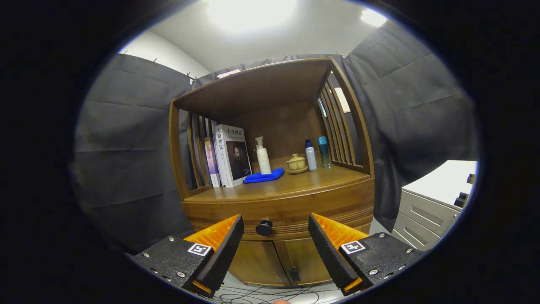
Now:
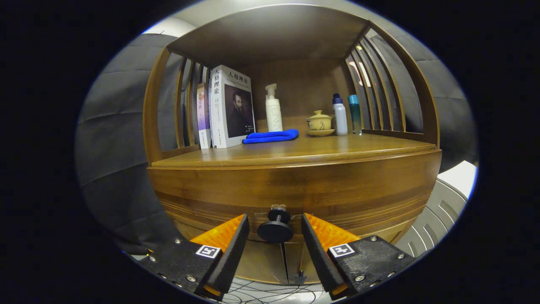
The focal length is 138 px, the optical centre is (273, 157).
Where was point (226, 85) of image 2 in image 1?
[227, 141]
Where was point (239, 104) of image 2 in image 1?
[238, 154]
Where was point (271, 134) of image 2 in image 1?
[262, 176]
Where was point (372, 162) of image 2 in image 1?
[312, 195]
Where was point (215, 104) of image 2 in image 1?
[221, 157]
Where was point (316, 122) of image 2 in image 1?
[293, 164]
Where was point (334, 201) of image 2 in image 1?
[295, 216]
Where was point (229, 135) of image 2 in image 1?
[234, 178]
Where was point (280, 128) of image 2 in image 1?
[268, 170]
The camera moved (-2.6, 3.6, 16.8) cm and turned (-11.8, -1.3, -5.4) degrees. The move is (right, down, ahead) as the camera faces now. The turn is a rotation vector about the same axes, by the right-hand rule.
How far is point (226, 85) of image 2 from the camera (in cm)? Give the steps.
Same point in image 1: (227, 141)
Lens distortion: too large to triangulate
Depth by eye ≈ 30.7 cm
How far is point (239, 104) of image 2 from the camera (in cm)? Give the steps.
Same point in image 1: (238, 154)
Lens distortion: too large to triangulate
Depth by eye ≈ 37.3 cm
